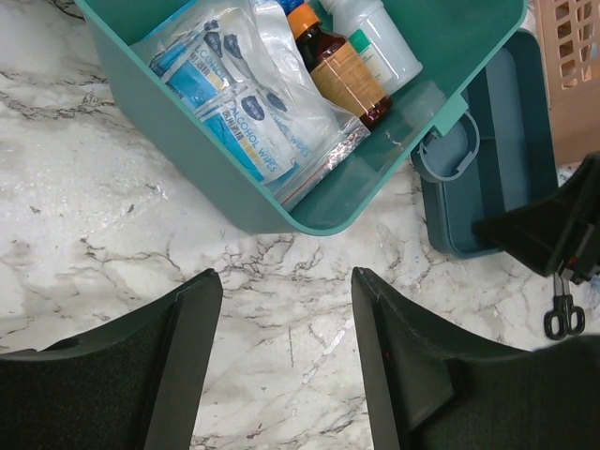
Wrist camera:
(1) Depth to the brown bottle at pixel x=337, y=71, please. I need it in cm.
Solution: Around 26.5 centimeters.
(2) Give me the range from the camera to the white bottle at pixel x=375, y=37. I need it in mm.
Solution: Somewhere near 278 millimeters.
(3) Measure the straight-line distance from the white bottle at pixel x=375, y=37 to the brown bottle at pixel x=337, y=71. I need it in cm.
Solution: Close to 4.5 centimeters.
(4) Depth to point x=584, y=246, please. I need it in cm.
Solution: Close to 27.0 centimeters.
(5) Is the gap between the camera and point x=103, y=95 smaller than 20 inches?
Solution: yes
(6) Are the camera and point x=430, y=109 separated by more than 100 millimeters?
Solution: yes
